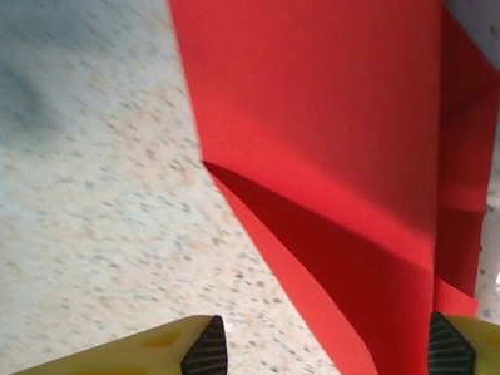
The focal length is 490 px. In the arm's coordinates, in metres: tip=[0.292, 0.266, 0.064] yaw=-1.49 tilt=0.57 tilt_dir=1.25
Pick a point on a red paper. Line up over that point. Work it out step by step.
Red paper: at (347, 123)
Where the gripper would land: (404, 260)
Gap right in the picture ≈ -0.017 m
Gap up in the picture ≈ 0.034 m
Picture right, in the arm's axes = (cos(yaw), sin(yaw)) = (cos(-1.49), sin(-1.49)) = (0.081, -0.997)
Picture up, in the arm's axes = (-sin(yaw), cos(yaw)) = (0.997, 0.081)
Move = gap right × picture right + gap up × picture up = -0.017 × (0.081, -0.997) + 0.034 × (0.997, 0.081) = (0.033, 0.020) m
Goal = tip + move = (0.292, 0.266) + (0.033, 0.020) = (0.325, 0.286) m
Distance to move = √(0.033² + 0.020²) = 0.039 m
Lined up to begin with (within 0.02 m)? 0.039 ≥ 0.02, so no
